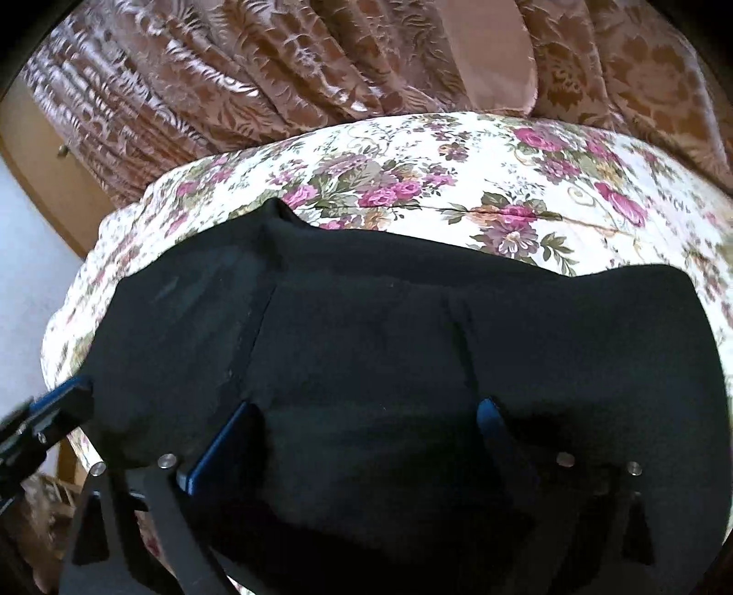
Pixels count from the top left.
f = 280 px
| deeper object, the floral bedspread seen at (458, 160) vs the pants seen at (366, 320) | floral bedspread |
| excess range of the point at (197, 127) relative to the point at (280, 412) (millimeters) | 308 |
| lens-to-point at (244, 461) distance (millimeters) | 88 |
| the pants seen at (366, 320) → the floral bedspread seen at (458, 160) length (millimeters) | 219 |
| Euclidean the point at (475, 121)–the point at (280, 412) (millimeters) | 387 |
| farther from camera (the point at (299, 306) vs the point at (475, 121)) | point at (475, 121) |
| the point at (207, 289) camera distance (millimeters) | 176 |
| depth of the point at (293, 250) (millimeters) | 161 |
